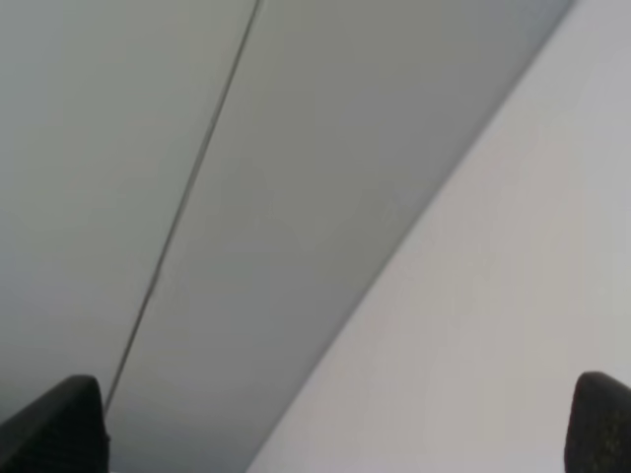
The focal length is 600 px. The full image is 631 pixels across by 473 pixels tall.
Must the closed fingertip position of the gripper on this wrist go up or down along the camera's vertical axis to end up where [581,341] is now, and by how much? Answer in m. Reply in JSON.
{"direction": "down", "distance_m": 0.044}

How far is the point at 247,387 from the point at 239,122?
0.39 meters

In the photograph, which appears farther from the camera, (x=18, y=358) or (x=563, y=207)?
(x=18, y=358)

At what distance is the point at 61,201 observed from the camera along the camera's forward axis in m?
0.66

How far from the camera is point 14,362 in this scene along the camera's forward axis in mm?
764

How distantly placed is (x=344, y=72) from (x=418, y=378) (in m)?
0.32

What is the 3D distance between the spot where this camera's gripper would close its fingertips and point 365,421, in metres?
0.57

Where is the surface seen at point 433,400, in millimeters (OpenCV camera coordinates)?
(108, 152, 562)

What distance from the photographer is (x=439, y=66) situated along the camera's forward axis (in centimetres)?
63.3

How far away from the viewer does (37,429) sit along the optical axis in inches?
3.76

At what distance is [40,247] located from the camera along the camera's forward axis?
68.4 centimetres

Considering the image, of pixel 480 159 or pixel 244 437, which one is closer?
pixel 480 159

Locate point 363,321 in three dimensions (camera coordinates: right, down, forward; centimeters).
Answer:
(5.8, 10.7, 76.3)

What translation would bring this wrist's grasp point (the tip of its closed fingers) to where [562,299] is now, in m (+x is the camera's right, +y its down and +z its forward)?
(0.185, 0.017, 0.344)

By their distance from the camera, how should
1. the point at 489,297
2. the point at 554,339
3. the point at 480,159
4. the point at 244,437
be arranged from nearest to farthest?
the point at 554,339, the point at 489,297, the point at 480,159, the point at 244,437

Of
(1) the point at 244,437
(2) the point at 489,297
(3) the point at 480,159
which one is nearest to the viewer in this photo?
(2) the point at 489,297

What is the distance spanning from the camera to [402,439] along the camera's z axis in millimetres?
583

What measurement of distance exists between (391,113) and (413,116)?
25 mm

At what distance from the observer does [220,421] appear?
871 millimetres

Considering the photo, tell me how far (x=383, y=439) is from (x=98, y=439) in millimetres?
539

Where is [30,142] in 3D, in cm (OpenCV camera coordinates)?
(-29.3, -9.7, 61.7)

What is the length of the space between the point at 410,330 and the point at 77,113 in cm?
41.1

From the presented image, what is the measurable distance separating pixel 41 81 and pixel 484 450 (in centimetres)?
52.1

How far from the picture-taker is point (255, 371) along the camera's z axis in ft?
2.72

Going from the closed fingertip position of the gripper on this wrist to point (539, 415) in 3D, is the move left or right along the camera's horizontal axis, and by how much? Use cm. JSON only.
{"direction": "right", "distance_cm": 15.8}

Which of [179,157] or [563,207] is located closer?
[563,207]

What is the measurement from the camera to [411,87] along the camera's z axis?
640mm
